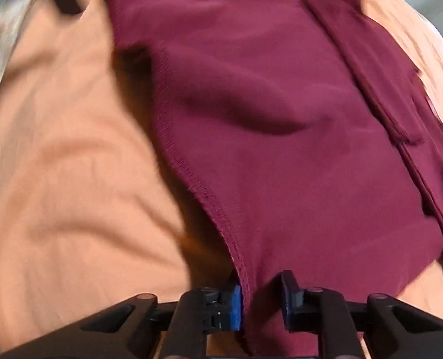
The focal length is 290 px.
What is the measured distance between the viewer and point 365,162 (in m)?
0.209

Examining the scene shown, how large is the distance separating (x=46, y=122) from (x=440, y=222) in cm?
35.4

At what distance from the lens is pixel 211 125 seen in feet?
0.512

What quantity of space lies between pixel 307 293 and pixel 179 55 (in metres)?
0.128

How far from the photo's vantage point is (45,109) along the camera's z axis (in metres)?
0.124

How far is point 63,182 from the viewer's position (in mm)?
121

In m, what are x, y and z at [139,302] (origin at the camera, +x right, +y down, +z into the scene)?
(-0.027, 0.038, 0.085)

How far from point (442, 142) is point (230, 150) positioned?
369 millimetres

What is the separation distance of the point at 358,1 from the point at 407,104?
0.195 meters

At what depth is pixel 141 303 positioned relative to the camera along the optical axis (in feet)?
0.274

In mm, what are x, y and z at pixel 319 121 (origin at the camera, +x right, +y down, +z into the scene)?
(67, -42, 196)

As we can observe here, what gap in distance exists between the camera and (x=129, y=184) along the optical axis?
132 millimetres

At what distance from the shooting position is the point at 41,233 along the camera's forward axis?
113mm

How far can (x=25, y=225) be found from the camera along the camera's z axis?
11.0 cm

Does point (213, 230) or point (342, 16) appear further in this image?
point (342, 16)

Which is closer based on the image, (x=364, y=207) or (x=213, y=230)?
(x=213, y=230)

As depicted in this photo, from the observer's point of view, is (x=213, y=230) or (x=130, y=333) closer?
(x=130, y=333)
